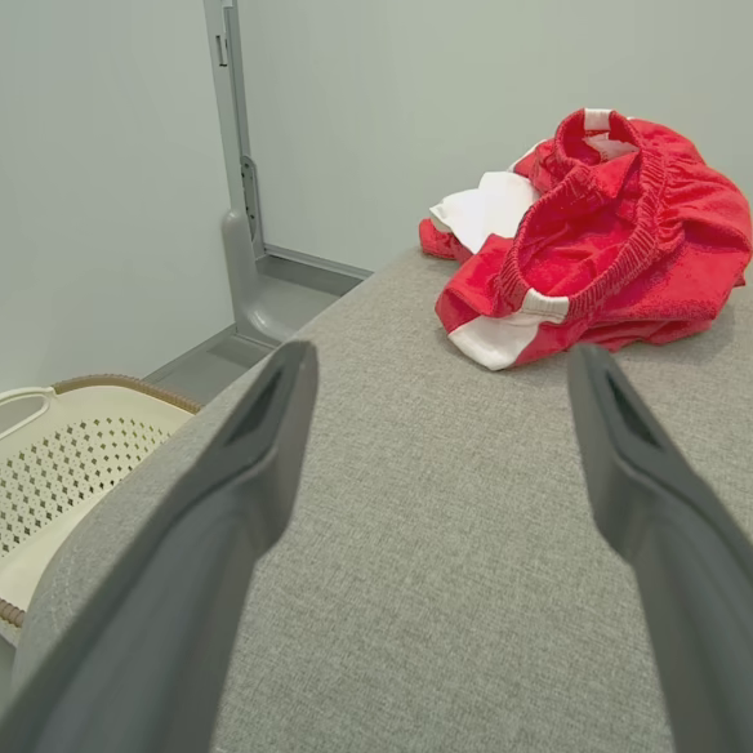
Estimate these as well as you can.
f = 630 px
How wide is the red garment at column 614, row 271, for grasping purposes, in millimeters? 114
